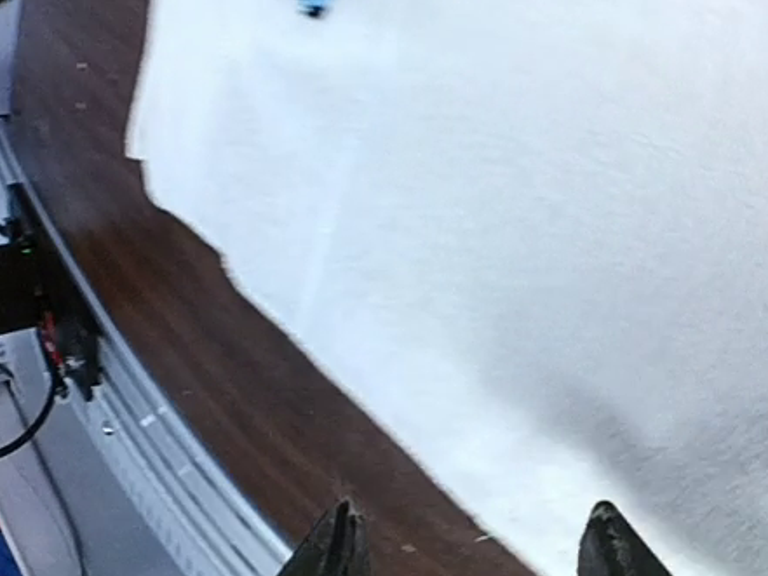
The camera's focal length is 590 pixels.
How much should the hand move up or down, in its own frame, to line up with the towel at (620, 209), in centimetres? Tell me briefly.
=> You'd move 4.6 cm up.
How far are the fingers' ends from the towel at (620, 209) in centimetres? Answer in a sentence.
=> The towel at (620, 209) is located 6.3 cm from the end effector's fingertips.
